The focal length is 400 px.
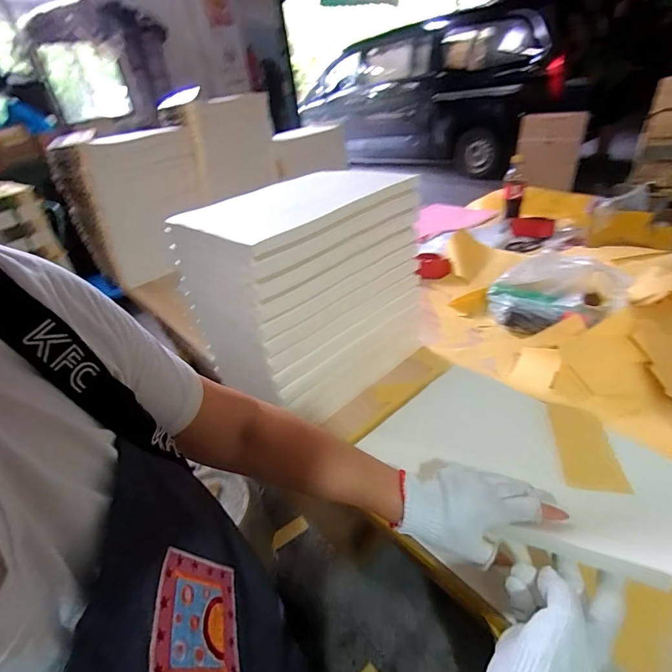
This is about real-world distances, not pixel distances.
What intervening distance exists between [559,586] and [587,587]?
0.047 m

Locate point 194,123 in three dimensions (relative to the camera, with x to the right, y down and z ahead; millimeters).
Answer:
(-565, -849, 1601)

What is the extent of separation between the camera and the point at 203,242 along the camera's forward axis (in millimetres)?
604

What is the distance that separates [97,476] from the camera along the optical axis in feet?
0.786

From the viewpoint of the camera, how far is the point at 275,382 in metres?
0.650

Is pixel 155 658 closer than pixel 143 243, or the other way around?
pixel 155 658

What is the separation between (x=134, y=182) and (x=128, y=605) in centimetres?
136.3

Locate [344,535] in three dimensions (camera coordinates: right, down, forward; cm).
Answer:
(2.8, 69.7, 139.4)

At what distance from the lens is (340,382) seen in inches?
29.89

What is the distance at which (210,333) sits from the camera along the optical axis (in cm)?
77.9

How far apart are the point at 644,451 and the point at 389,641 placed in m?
0.970

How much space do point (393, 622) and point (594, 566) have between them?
1029 mm

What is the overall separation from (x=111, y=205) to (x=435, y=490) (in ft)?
4.294

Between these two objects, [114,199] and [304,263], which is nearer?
[304,263]

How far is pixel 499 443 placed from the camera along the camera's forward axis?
22.18 inches

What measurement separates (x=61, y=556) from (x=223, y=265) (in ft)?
1.434

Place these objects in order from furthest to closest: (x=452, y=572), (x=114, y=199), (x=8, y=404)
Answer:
(x=114, y=199) > (x=452, y=572) > (x=8, y=404)

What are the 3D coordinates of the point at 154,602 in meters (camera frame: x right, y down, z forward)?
(-0.112, 0.164, 0.246)

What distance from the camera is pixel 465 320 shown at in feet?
3.190

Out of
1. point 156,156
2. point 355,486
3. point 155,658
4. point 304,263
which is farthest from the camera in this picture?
point 156,156

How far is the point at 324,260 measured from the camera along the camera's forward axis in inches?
25.08

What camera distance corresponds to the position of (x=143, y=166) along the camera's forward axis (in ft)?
4.483

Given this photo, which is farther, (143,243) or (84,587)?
(143,243)
